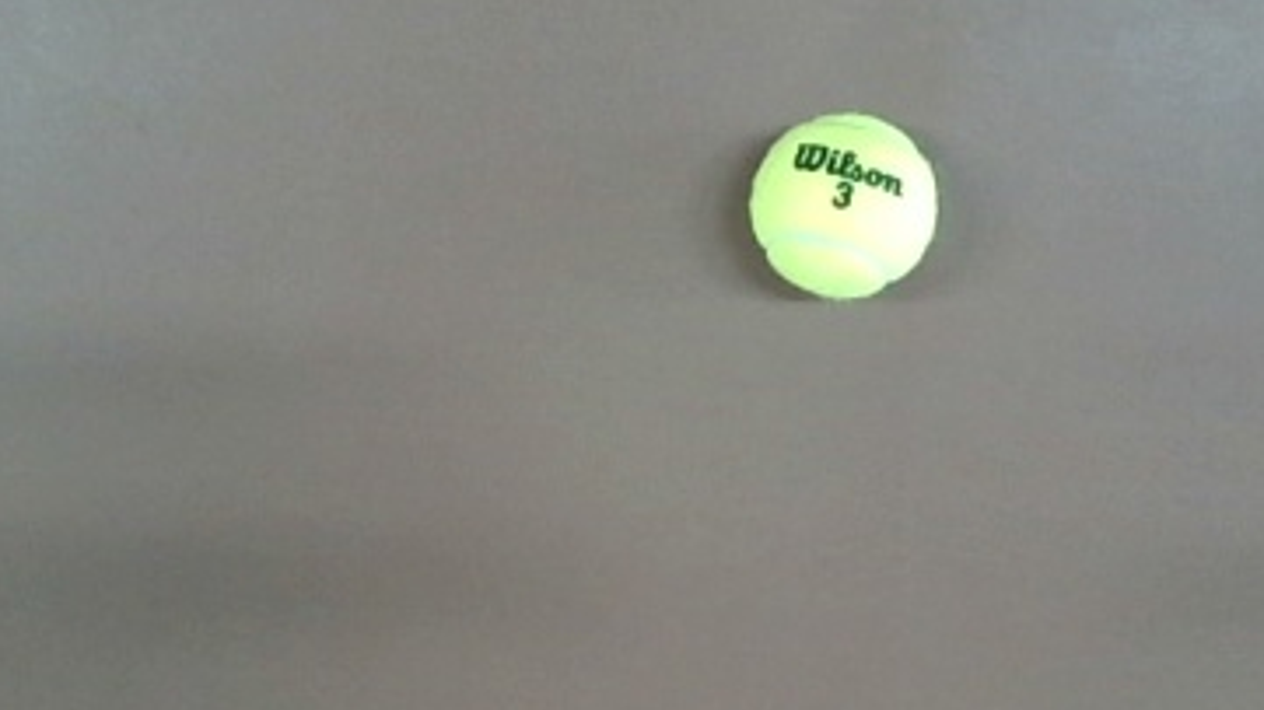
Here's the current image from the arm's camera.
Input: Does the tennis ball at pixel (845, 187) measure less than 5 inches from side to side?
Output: Yes.
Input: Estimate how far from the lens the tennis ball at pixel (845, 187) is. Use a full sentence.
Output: The distance between the lens and the tennis ball at pixel (845, 187) is 48 centimetres.
